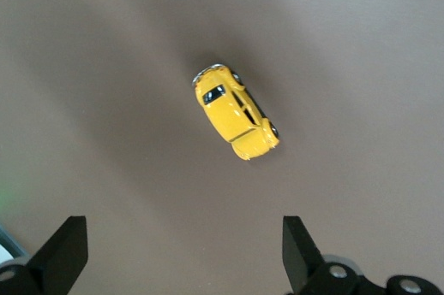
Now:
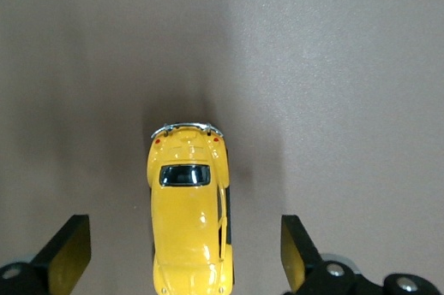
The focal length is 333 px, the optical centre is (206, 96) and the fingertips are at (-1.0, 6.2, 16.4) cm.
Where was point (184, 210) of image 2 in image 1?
[223, 110]
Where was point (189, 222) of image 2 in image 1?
[229, 115]
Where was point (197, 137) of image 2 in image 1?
[212, 73]
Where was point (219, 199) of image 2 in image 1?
[237, 97]
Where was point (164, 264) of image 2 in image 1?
[232, 141]
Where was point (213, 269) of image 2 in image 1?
[260, 132]
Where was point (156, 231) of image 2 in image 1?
[216, 126]
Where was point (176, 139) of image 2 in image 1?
[203, 80]
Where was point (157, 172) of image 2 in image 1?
[201, 99]
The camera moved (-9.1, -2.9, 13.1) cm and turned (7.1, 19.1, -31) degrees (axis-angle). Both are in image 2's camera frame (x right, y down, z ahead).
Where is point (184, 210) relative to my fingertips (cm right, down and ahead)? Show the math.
In image 1: (223, 110)
Lens distortion: small
With the camera's turn undone = (223, 110) rotated by (-7.1, -19.1, 31) degrees = (92, 128)
Shift in x = 92 - 184 = -92 px
Pixels from centre = 92 - 206 = -114 px
Depth = (focal length * move right - pixels from centre * move ahead) / shift = (333 * (-9.1) - (-114) * 13.1) / (-92) = (-3030.3 - (-1493.4)) / (-92) = -1536.9 / (-92) = 16.7 cm
Right of the camera = (x - centre x) * depth / focal length = (184 - 206) * 16.7 / 333 = -1.1 cm
Down from the camera = (y - centre y) * depth / focal length = (210 - 96) * 16.7 / 333 = 5.7 cm
From the fingertips = (right, down, depth) - fingertips = (-1.1, 5.7, 16.7) - (-1.0, 6.2, 16.4) = (-0.1, -0.5, 0.3) cm
If I closed now, would that point be between the fingertips? yes
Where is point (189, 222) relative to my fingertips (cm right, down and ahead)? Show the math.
In image 1: (229, 115)
Lens distortion: small
With the camera's turn undone = (229, 115) rotated by (-7.1, -19.1, 31) degrees = (95, 136)
Shift in x = 95 - 189 = -94 px
Pixels from centre = 95 - 206 = -111 px
Depth = (focal length * move right - pixels from centre * move ahead) / shift = (333 * (-9.1) - (-111) * 13.1) / (-94) = (-3030.3 - (-1454.1)) / (-94) = -1576.2 / (-94) = 16.8 cm
Right of the camera = (x - centre x) * depth / focal length = (189 - 206) * 16.8 / 333 = -0.9 cm
Down from the camera = (y - centre y) * depth / focal length = (222 - 96) * 16.8 / 333 = 6.4 cm
From the fingertips = (right, down, depth) - fingertips = (-0.9, 6.4, 16.8) - (-1.0, 6.2, 16.4) = (0.1, 0.2, 0.4) cm
If I closed now, would that point be between the fingertips? yes
